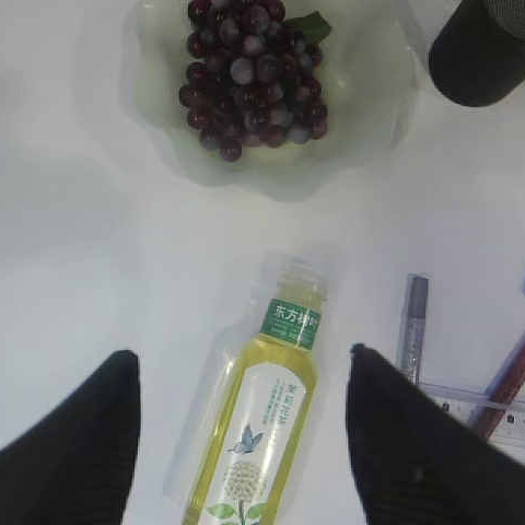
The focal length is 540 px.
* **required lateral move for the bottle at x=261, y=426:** right
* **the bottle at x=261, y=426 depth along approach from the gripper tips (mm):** 195
